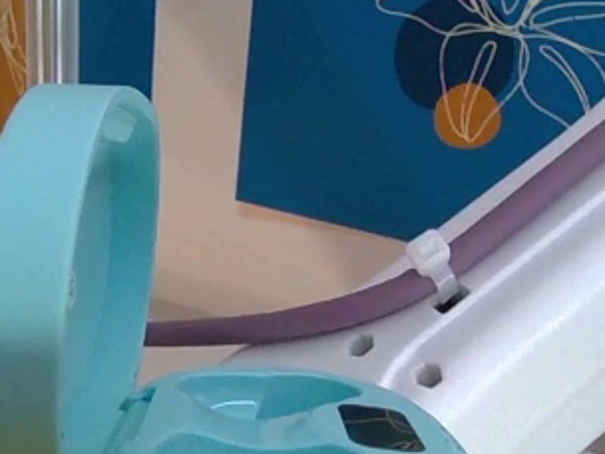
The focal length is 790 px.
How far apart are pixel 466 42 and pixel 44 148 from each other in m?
0.689

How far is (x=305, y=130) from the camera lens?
2.605 feet

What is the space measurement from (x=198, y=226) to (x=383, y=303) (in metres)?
0.711

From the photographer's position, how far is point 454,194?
75.2cm

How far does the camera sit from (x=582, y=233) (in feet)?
0.573

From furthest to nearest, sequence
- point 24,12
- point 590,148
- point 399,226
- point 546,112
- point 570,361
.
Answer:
1. point 24,12
2. point 399,226
3. point 546,112
4. point 590,148
5. point 570,361

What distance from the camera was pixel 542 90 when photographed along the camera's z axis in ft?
2.288

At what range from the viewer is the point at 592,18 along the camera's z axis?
2.188 feet

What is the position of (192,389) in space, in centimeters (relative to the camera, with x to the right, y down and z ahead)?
(-1.4, 2.0, 9.8)

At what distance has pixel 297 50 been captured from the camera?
0.776 metres

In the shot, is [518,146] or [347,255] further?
[347,255]

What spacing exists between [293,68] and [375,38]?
0.292 feet

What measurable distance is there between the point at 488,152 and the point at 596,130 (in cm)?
54.8

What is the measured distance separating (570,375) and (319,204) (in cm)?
64.5

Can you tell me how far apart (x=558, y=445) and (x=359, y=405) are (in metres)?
0.100

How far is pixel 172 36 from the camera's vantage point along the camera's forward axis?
0.824 meters

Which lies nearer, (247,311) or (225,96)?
(225,96)

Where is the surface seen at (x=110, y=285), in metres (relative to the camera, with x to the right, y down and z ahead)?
(-0.025, 0.008, 0.102)

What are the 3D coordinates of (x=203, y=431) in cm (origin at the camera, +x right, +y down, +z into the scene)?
(-1.0, 2.1, 7.8)

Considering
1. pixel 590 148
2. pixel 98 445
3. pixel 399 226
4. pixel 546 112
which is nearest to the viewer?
pixel 98 445

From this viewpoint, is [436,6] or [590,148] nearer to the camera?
[590,148]

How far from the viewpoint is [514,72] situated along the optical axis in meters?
0.702

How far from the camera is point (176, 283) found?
910 millimetres
